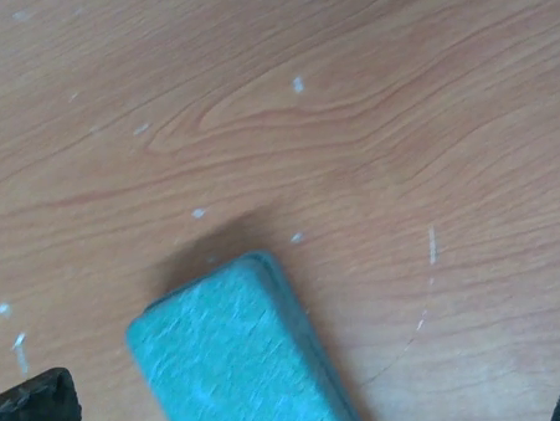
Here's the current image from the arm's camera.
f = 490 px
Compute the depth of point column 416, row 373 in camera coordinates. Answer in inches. Its depth is about 8.5 in.
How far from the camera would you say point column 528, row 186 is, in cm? Somewhere near 20.4 cm.
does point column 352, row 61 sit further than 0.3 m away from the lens Nope
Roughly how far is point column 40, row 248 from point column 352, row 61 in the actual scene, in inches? It's about 6.9 in.
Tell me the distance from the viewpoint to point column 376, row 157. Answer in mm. The depth is 216 mm.
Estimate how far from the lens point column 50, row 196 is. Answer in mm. Approximately 245 mm.
